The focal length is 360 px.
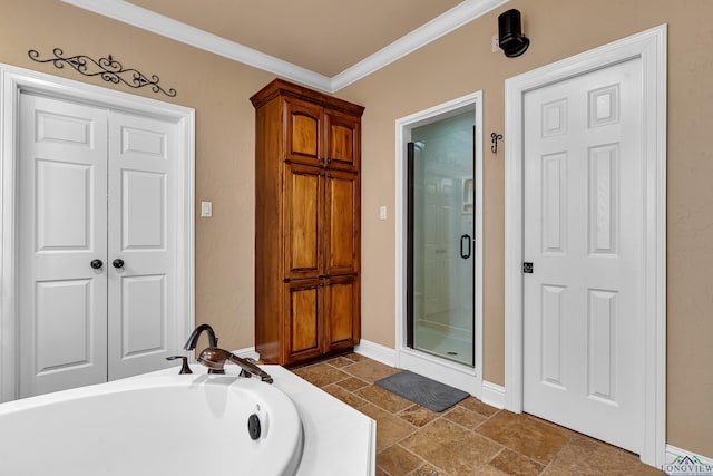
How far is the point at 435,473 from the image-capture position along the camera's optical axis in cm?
172

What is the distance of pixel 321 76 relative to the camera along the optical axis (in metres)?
3.69

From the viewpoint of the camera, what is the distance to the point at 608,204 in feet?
6.48

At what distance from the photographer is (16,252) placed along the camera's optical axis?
2.26 meters

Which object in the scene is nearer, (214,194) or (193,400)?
(193,400)

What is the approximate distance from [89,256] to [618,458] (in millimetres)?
3431

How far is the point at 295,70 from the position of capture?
3.49 meters

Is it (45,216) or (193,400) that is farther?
(45,216)

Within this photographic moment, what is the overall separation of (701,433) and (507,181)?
1.57 meters

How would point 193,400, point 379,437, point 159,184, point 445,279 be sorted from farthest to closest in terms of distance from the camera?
point 445,279, point 159,184, point 379,437, point 193,400

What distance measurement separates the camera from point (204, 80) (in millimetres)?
2988

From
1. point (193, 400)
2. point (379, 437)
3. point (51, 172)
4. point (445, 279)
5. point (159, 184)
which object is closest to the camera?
point (193, 400)

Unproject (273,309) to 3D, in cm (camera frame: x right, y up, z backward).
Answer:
(-70, -60, -303)

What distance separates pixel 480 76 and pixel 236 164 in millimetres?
2107

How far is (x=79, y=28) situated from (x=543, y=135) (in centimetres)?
315

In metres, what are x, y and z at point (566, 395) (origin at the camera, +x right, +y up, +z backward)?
(1.24, -0.93, -2.12)

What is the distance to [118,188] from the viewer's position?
2.63 meters

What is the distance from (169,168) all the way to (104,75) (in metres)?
0.74

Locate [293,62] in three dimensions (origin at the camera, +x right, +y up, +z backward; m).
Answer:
(-0.60, 1.67, -3.42)

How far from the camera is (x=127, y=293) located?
2.69 m

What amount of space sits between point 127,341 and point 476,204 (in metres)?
2.76

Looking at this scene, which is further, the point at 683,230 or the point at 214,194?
the point at 214,194

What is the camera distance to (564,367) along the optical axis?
7.02 feet
